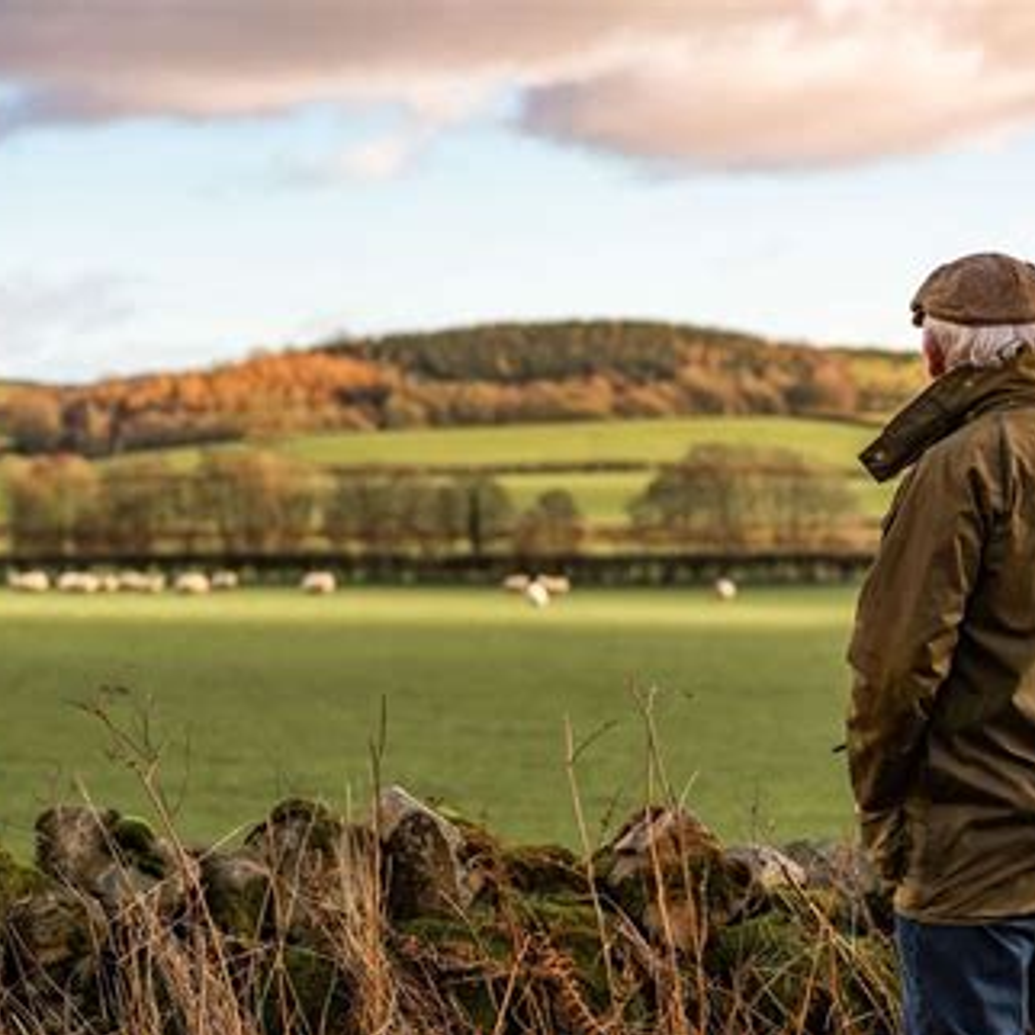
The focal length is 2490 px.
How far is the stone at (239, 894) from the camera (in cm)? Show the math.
Endpoints: (236, 852), (236, 935)
True span: about 22.5 cm
Span in the image = 935 - 852 = 83 px
Depth = focal length * true span / span in the image = 2490 * 22.5 / 83 = 675.0 cm
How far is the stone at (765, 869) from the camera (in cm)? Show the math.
Endpoints: (730, 867), (803, 868)
True span: about 20.8 cm
Span in the image = sqrt((803 - 730)^2 + (868 - 867)^2) = 73 px
Depth = focal length * true span / span in the image = 2490 * 20.8 / 73 = 709.5 cm
